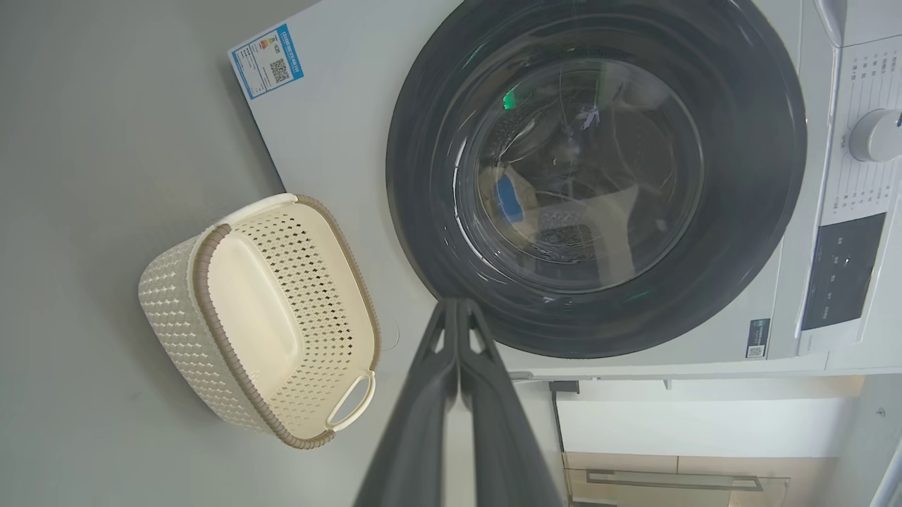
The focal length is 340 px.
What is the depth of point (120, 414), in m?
0.33
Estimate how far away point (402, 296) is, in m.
0.58
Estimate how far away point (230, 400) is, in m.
0.34
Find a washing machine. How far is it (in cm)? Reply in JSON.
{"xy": [687, 145], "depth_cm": 37.4}
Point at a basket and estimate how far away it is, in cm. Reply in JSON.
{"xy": [255, 300], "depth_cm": 50.8}
